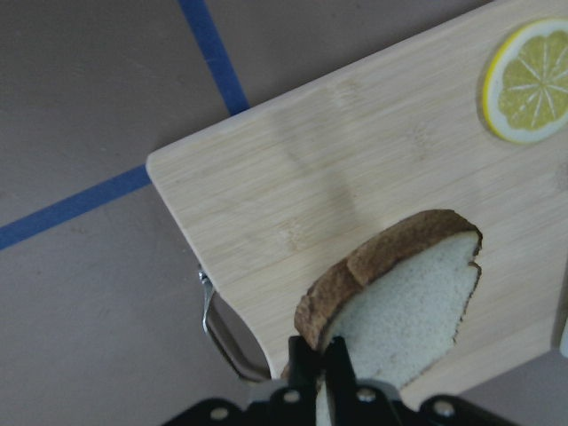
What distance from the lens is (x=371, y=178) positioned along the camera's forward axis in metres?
0.202

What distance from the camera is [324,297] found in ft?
0.479

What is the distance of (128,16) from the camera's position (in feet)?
0.545

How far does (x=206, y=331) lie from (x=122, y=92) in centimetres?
13.6

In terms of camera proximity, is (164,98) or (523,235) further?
(523,235)

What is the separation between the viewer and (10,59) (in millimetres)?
164

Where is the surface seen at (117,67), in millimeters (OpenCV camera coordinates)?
(-71, -61, 173)

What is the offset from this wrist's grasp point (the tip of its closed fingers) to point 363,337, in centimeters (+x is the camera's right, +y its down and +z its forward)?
(1.7, -1.2, -0.8)

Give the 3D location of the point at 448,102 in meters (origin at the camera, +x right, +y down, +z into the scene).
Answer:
(0.077, -0.052, 0.194)

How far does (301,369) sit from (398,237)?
2.21 inches

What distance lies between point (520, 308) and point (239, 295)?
7.27 inches

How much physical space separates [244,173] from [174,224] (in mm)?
48

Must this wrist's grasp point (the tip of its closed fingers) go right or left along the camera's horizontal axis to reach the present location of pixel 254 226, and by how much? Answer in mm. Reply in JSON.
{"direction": "left", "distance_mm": 27}

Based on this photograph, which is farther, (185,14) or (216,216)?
(216,216)

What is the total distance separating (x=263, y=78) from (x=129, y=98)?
5.9 cm

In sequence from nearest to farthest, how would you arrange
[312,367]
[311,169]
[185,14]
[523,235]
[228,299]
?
1. [312,367]
2. [185,14]
3. [311,169]
4. [228,299]
5. [523,235]

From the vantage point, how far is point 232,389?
262 mm

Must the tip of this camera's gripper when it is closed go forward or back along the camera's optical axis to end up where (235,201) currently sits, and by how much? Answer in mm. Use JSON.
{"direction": "forward", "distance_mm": 33}

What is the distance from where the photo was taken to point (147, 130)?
0.611ft

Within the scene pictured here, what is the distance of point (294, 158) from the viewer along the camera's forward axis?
0.190 m

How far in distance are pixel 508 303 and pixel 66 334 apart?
263 millimetres

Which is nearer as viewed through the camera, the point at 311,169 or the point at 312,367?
the point at 312,367

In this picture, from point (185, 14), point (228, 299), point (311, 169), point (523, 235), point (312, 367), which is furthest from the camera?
point (523, 235)

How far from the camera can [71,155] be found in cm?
18.4

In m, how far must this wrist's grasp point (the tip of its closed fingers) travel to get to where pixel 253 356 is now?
0.103

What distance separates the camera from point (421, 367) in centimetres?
17.9

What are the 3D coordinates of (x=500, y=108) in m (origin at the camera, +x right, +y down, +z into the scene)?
(0.103, -0.050, 0.198)
